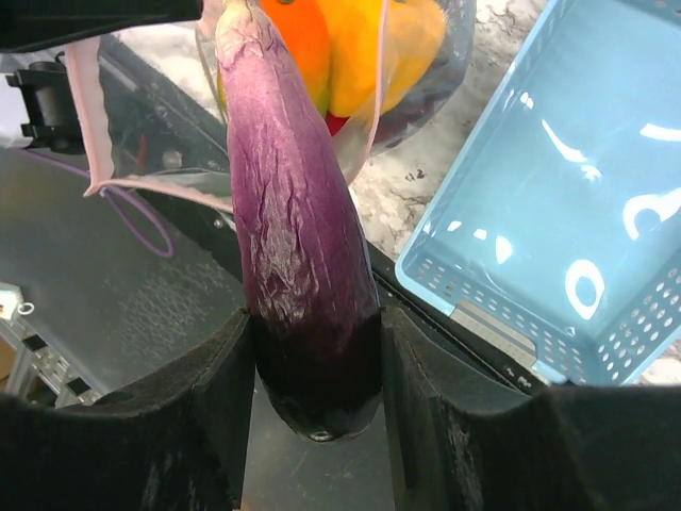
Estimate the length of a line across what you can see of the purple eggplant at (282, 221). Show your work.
Actual span: about 3.8 cm
Edge pixels: (236, 229), (355, 209)
Span in the image = sqrt((355 - 236)^2 + (229 - 209)^2) = 121 px
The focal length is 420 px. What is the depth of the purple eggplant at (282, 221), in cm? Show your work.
Depth = focal length * actual span / span in the image = 420 * 3.8 / 121 = 13.2 cm
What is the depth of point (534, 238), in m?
0.40
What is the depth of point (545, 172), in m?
0.39
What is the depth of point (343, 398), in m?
0.13
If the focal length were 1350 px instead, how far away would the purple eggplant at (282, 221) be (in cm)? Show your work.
Depth = focal length * actual span / span in the image = 1350 * 3.8 / 121 = 42.4 cm
